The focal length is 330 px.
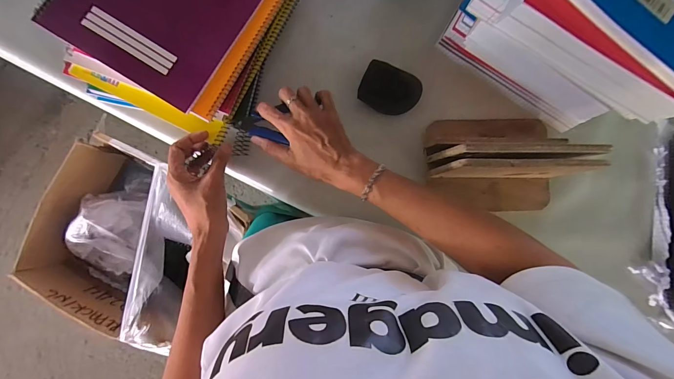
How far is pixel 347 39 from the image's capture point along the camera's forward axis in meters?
0.484

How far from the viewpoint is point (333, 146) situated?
39.8 centimetres

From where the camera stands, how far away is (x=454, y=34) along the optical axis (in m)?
0.473

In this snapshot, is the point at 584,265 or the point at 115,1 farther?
the point at 584,265

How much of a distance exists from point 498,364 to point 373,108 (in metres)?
0.366

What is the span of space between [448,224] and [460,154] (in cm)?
10.2

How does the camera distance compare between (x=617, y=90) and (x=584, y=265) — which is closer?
(x=617, y=90)

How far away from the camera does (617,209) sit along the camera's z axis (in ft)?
1.712

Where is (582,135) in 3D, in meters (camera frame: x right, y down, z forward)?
(0.419, -0.093, 0.563)

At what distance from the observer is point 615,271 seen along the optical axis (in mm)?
518

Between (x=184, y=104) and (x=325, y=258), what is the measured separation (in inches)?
9.83

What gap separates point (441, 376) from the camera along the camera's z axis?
0.183 m

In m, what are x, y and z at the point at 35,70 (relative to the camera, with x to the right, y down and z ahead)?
(-0.399, -0.158, 0.437)

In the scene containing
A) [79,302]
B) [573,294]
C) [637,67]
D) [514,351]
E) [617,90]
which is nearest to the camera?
[514,351]

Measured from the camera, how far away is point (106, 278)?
1.968 ft

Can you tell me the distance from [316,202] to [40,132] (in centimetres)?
117.8

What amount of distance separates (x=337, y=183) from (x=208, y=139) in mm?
180

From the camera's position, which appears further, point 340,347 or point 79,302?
point 79,302

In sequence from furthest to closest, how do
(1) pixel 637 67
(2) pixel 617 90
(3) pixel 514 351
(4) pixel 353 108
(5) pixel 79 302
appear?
1. (5) pixel 79 302
2. (4) pixel 353 108
3. (2) pixel 617 90
4. (1) pixel 637 67
5. (3) pixel 514 351

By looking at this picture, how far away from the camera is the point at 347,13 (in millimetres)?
485

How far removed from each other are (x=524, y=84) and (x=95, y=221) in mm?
697

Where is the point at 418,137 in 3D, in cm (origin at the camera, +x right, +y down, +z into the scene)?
(12.1, -7.7, 48.9)

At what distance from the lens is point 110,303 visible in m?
0.560
